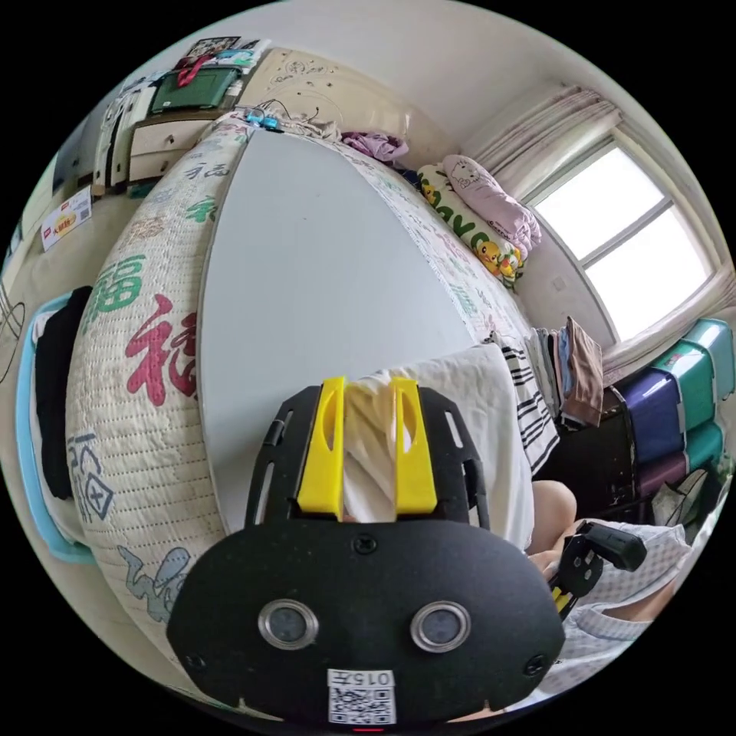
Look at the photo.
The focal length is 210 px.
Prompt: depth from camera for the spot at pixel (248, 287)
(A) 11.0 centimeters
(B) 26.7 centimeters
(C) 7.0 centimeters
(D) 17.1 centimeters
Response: (B)

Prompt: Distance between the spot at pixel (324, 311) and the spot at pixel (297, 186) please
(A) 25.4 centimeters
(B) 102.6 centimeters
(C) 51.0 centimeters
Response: (C)

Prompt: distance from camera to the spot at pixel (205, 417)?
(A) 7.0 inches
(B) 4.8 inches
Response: (A)

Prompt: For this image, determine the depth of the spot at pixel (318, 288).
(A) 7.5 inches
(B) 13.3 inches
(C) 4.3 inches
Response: (B)

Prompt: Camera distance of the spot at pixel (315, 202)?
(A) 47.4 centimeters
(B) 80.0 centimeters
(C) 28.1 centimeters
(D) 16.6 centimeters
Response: (A)

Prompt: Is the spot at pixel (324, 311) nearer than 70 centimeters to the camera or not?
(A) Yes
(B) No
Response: (A)

